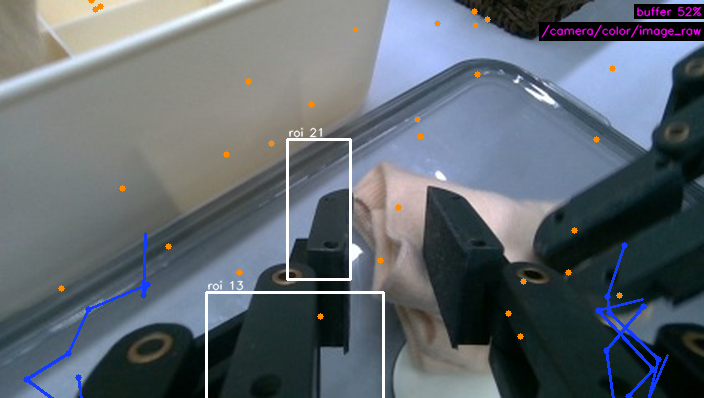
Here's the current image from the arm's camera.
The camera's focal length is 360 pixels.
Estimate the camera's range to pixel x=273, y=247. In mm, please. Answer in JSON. {"answer_mm": 138}
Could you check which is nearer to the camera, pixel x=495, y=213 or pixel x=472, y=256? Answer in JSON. {"answer": "pixel x=472, y=256"}
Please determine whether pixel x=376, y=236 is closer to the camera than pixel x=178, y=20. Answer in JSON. {"answer": false}
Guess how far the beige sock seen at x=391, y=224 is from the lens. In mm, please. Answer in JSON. {"answer_mm": 104}
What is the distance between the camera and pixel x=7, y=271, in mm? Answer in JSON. {"answer_mm": 101}
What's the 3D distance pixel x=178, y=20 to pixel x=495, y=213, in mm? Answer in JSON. {"answer_mm": 95}
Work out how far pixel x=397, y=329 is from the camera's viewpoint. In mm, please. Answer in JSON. {"answer_mm": 125}
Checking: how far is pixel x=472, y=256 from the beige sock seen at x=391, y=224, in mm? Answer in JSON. {"answer_mm": 37}
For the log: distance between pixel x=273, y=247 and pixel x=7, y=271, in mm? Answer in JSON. {"answer_mm": 77}
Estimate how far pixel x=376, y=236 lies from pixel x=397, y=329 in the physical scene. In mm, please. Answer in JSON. {"answer_mm": 39}
